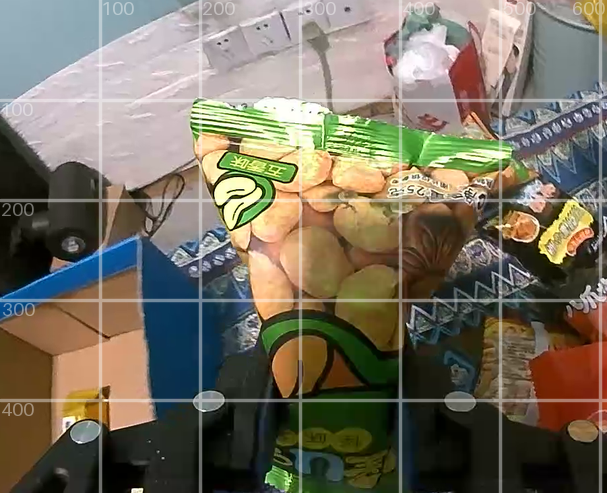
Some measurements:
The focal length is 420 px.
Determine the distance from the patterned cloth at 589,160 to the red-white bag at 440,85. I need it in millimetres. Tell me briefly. 379 mm or so.
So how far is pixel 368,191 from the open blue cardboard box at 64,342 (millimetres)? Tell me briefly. I get 397 mm.
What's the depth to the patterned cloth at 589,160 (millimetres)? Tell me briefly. That's 328 mm.
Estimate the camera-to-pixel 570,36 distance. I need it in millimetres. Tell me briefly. It's 602 mm away.
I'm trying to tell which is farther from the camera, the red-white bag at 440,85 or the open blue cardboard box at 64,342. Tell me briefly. The red-white bag is further away.
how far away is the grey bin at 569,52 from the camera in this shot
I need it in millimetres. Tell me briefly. 636 mm, roughly.
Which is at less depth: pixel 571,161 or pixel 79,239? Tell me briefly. Closer: pixel 571,161
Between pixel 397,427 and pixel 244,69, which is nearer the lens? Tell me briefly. Should be pixel 397,427.
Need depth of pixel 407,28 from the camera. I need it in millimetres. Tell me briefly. It's about 693 mm away.
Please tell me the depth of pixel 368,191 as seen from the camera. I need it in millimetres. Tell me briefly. Close to 90 mm.
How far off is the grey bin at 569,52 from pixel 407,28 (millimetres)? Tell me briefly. The distance is about 342 mm.
